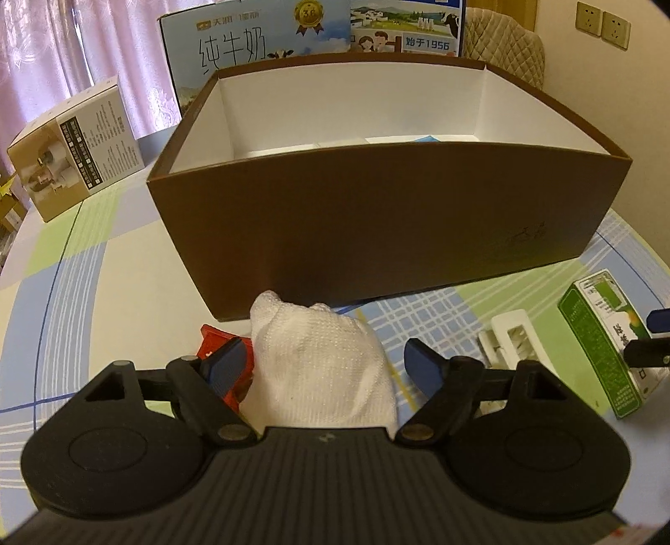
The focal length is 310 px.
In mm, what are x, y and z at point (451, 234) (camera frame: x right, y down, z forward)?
(76, -19, 178)

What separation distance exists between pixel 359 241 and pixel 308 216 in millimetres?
34

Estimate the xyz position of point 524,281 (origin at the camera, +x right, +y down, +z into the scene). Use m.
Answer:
(0.163, 0.012, 0.221)

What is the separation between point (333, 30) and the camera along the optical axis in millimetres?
362

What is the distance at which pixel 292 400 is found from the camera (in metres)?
0.15

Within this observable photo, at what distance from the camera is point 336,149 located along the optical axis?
12.6 centimetres

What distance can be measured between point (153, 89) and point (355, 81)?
1.14 meters

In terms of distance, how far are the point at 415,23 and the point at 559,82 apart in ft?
1.87

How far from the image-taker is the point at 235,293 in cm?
18.9

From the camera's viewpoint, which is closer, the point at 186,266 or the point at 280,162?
the point at 280,162

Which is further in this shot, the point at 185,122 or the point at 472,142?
the point at 185,122

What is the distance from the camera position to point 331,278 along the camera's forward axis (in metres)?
0.19

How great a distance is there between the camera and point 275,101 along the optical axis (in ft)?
1.05

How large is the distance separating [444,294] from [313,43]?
384mm

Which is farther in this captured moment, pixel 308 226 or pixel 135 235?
pixel 135 235

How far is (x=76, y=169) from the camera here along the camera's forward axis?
30.1cm

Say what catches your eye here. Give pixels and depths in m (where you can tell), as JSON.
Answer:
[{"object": "red packet", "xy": [218, 339]}, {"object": "brown box", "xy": [377, 234], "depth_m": 0.168}, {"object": "white cloth", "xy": [323, 369], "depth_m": 0.142}]

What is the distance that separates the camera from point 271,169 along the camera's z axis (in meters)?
0.13
